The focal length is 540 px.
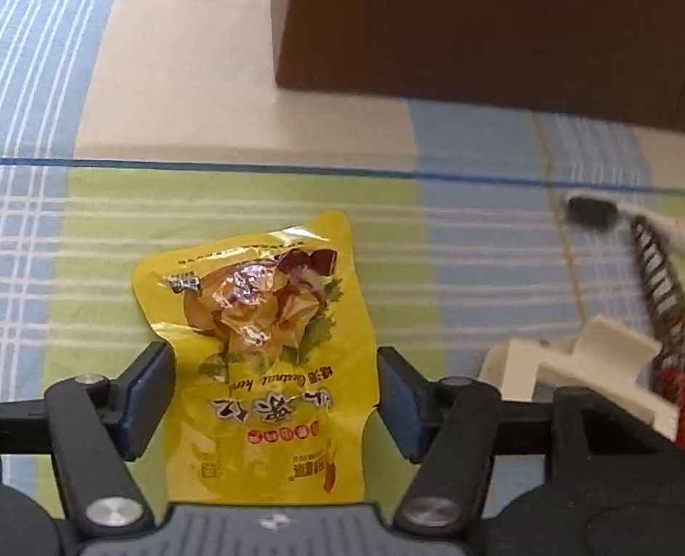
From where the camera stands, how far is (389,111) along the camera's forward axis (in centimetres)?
23.7

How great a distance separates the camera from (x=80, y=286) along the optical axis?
0.585 ft

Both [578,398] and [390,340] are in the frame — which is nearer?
[578,398]

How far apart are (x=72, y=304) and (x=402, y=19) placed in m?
0.164

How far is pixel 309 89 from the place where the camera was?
22.9cm

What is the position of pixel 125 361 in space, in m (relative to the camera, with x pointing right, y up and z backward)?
(-0.073, -0.030, -0.174)

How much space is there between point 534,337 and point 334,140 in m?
0.118

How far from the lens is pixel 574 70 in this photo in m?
0.229

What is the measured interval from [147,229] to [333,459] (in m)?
0.109

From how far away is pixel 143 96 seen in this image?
21.2 centimetres

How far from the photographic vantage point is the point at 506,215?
0.232m

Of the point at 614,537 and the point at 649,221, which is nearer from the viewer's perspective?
the point at 614,537

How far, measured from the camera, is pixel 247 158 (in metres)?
0.213

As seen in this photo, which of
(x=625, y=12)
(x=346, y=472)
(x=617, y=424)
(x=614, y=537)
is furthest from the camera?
(x=625, y=12)

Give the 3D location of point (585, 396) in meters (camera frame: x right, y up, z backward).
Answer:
(0.047, -0.023, -0.096)

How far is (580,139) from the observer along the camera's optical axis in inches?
10.26

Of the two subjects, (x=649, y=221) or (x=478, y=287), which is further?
(x=649, y=221)

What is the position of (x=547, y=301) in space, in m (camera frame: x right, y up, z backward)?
(0.088, -0.011, -0.221)

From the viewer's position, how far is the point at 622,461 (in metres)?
0.071

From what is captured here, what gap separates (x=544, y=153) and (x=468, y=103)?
45 millimetres

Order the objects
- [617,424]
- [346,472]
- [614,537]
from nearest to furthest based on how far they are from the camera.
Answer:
[614,537]
[617,424]
[346,472]

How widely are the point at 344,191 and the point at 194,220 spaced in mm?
61

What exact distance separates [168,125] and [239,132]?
3.0 centimetres
